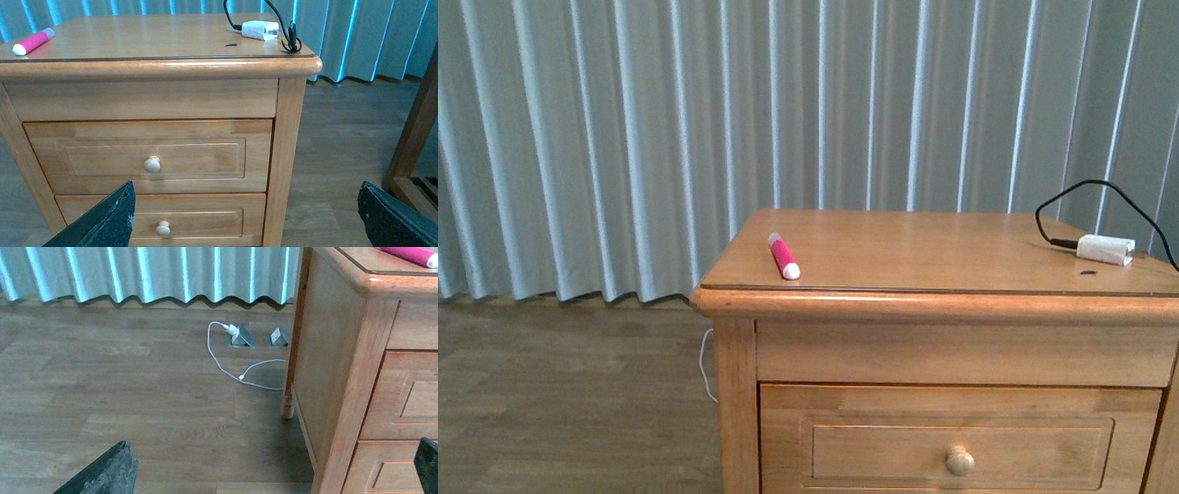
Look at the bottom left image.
Right now, the pink marker at (404,249) is 411 millimetres from the gripper tips.
